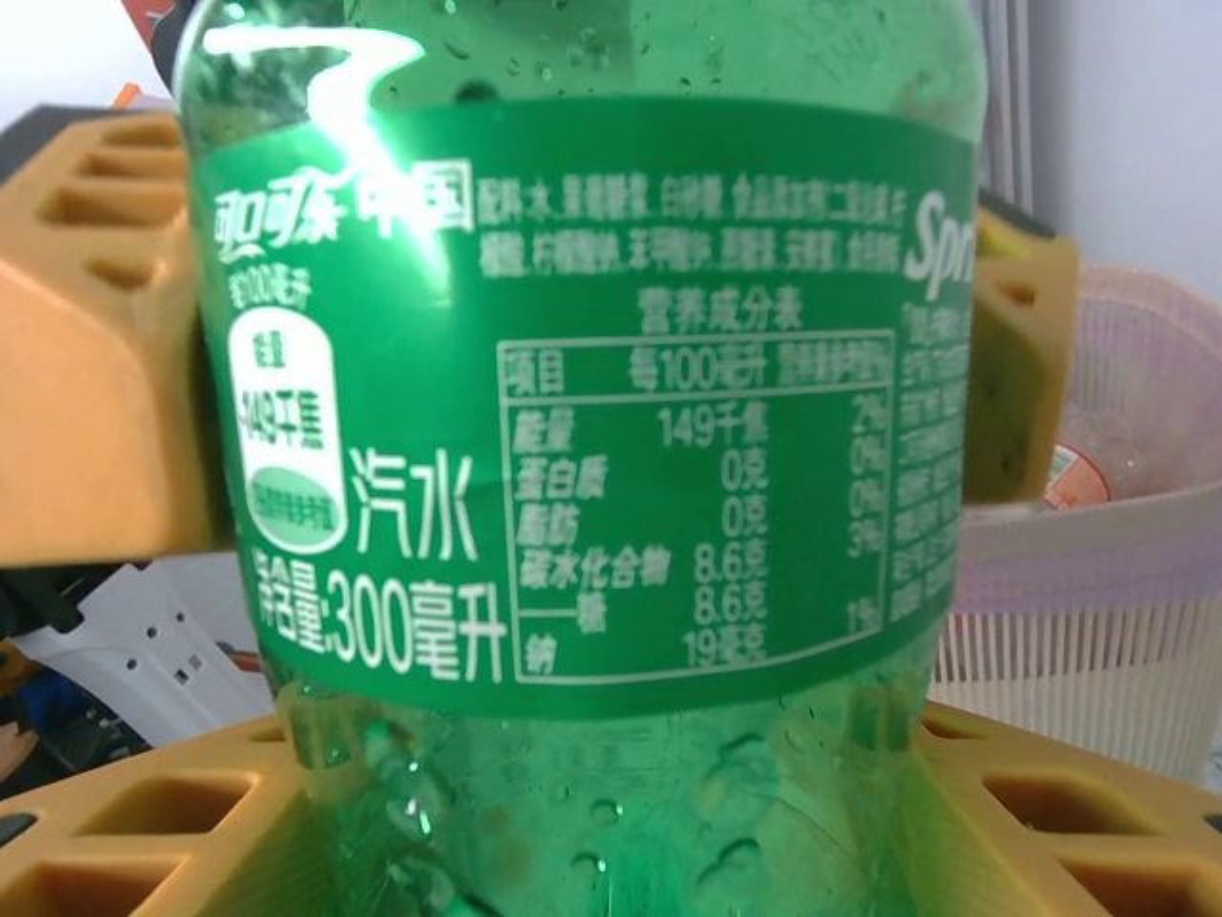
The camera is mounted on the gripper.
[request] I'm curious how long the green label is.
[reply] about 6.1 centimeters
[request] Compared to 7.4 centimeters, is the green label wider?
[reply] nope
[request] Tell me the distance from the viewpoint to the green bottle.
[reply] about 4.9 centimeters
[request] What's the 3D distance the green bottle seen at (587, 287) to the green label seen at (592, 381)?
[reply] about 0.6 centimeters
